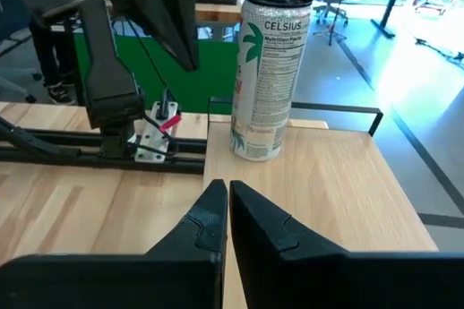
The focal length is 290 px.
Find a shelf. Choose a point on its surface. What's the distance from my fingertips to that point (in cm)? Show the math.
Where the fingertips would meet: pixel (233, 195), depth ≈ 10.9 cm
Shelf: pixel (328, 188), depth ≈ 28.4 cm
Ahead = object depth - fingertip depth = 28.4 - 10.9 = 17.5 cm
Right of the fingertips ≈ 10.9 cm
Down from the fingertips ≈ 2.4 cm
Straight-line distance = √(ahead² + right² + down²) = √(17.5² + 10.9² + 2.4²) = 20.8 cm
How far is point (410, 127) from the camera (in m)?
2.12
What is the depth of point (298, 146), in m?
0.33
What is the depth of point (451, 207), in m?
1.51
